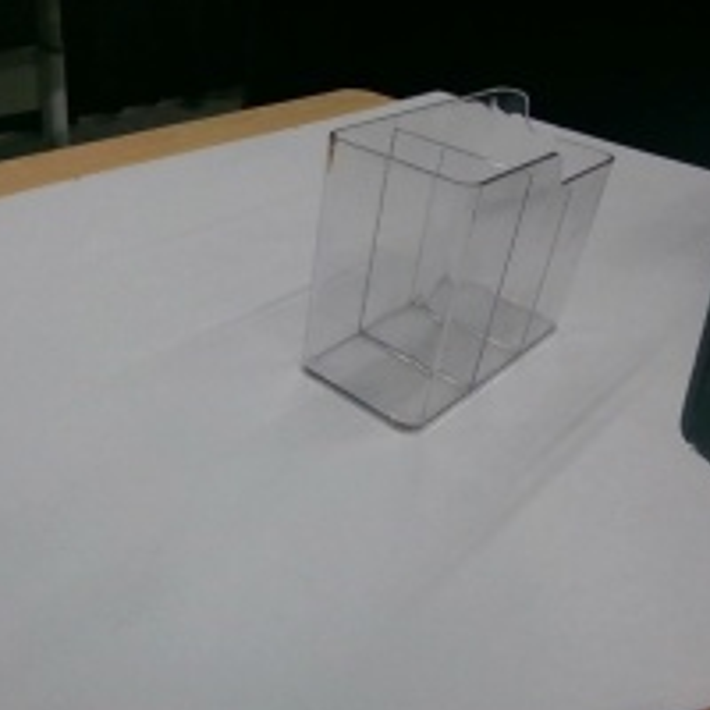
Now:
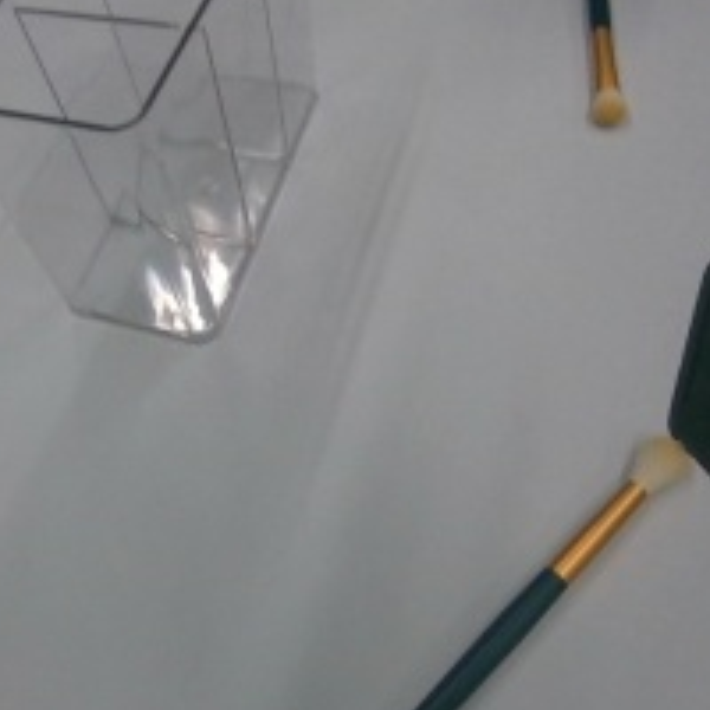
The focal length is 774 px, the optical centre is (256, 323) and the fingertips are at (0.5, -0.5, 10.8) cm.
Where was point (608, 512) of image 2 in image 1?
out of view
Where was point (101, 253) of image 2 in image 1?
[342, 346]
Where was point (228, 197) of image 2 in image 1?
[466, 356]
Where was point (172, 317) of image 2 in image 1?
[384, 404]
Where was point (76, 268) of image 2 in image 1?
[320, 347]
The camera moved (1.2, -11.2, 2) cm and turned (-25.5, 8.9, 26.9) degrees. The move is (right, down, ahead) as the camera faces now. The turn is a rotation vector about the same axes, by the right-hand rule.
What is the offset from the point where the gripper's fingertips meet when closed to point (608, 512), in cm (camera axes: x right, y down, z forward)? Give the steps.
In image 1: out of view, so can't triangulate
Depth ~ 21.3 cm
Right of the camera ~ 9.8 cm
Down from the camera ~ 5.3 cm
Offset = (right, down, depth) - fingertips = (9.8, 5.3, 21.3) - (0.5, -0.5, 10.8) = (9.3, 5.8, 10.5) cm
Between the fingers? no
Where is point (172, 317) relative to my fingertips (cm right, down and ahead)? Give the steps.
In image 1: (384, 404)
Lens distortion: small
Without the rotation = (384, 404) rotated by (25.5, -8.9, -26.9) degrees = (210, 19)
Shift in y = 19 - 317 = -298 px
Pixels from centre = 19 - 323 = -304 px
Depth = (focal length * move down - pixels from centre * move ahead) / shift = (774 * (-11.2) - (-304) * 2) / (-298) = (-8668.8 - (-608)) / (-298) = -8060.8 / (-298) = 27.0 cm
Right of the camera = (x - centre x) * depth / focal length = (172 - 256) * 27.0 / 774 = -2.9 cm
Down from the camera = (y - centre y) * depth / focal length = (317 - 323) * 27.0 / 774 = -0.2 cm
Offset = (right, down, depth) - fingertips = (-2.9, -0.2, 27.0) - (0.5, -0.5, 10.8) = (-3.4, 0.3, 16.2) cm
Between the fingers? no
